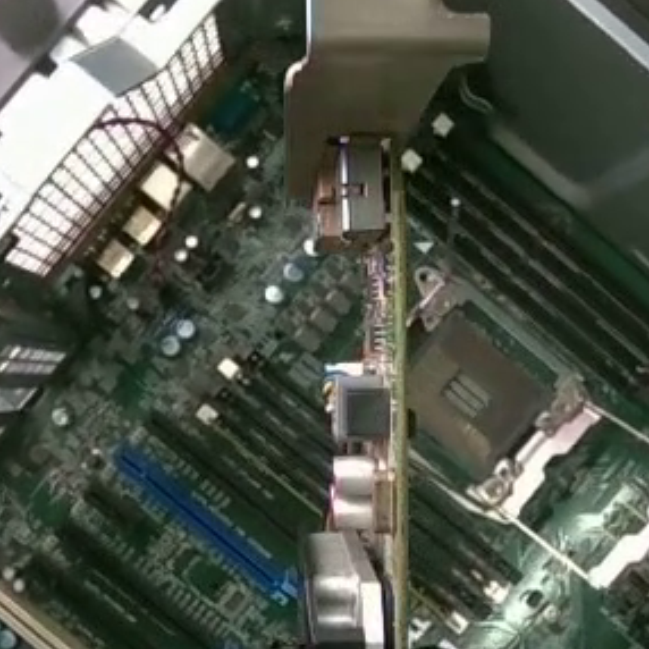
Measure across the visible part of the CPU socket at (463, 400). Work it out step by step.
True span ≈ 4.7 cm
Endpoints: (433, 436), (505, 354)
Span in the image = √((505 - 433)² + (436 - 354)²) = 109 px
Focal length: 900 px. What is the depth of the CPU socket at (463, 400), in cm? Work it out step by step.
Depth = focal length · true span / span in the image = 900 · 4.7 / 109 = 38.8 cm
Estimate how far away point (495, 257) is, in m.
0.39
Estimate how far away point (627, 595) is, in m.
0.39
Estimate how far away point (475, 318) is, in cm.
39.1
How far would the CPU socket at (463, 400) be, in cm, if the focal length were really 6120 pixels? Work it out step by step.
Depth = focal length · true span / span in the image = 6120 · 4.7 / 109 = 263.9 cm
